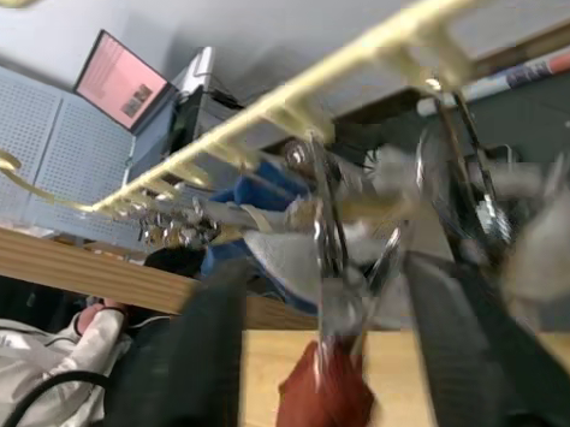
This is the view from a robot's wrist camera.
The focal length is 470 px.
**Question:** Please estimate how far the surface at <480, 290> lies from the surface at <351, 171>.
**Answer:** 4.8 centimeters

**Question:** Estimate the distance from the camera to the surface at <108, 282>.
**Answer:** 52.6 centimeters

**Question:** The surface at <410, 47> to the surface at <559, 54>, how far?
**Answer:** 119.0 centimeters

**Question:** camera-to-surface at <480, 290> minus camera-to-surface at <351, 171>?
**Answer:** -3.8 centimeters

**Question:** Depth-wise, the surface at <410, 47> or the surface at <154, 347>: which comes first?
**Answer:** The surface at <154, 347>

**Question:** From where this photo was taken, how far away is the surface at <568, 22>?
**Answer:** 101.0 centimeters

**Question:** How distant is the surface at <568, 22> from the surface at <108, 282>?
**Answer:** 106.8 centimeters

